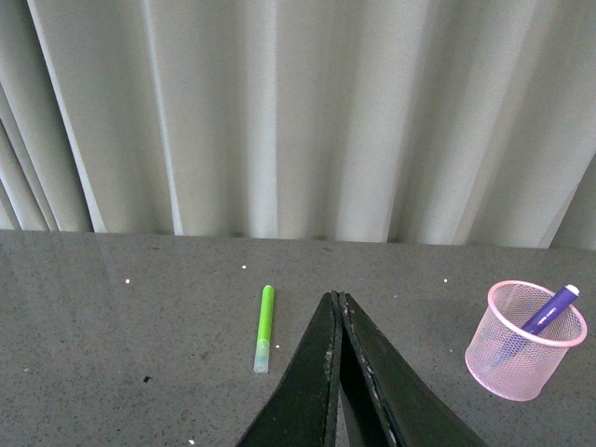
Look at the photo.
**Guess how far point <291, 93> is from the lens.
A) 106.4 centimeters B) 11.8 centimeters C) 24.5 centimeters D) 51.1 centimeters**
D)

**How far is point <332, 25> located from point <356, 54>?
A) 4.9 centimeters B) 9.6 centimeters**
A)

**Say the depth of point <243, 415>.
A) 22.4 centimeters B) 36.5 centimeters**
B)

**How far back from the lens is point <177, 74>?
A) 49.8 centimeters B) 26.4 centimeters**
A)

